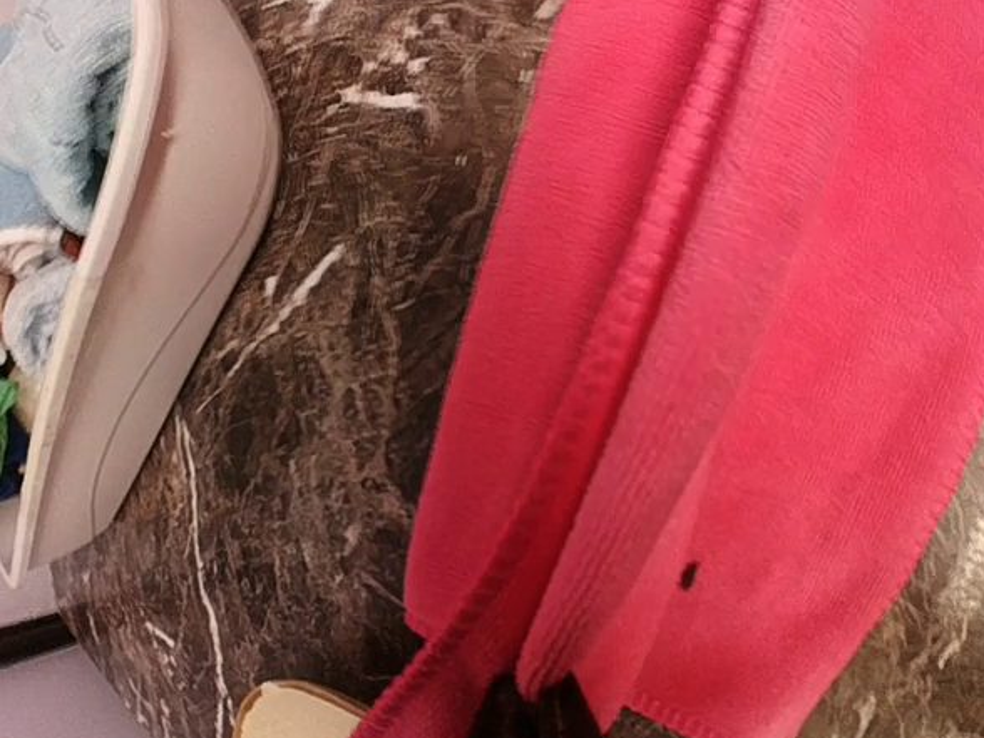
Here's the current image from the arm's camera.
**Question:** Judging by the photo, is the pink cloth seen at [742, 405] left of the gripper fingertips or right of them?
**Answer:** Right

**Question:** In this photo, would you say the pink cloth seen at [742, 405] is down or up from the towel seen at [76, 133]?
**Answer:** Down

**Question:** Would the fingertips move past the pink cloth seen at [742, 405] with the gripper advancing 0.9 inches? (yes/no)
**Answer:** No

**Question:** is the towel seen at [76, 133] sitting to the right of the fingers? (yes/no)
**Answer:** No

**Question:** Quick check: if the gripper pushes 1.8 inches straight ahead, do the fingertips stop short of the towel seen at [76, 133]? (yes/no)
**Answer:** Yes

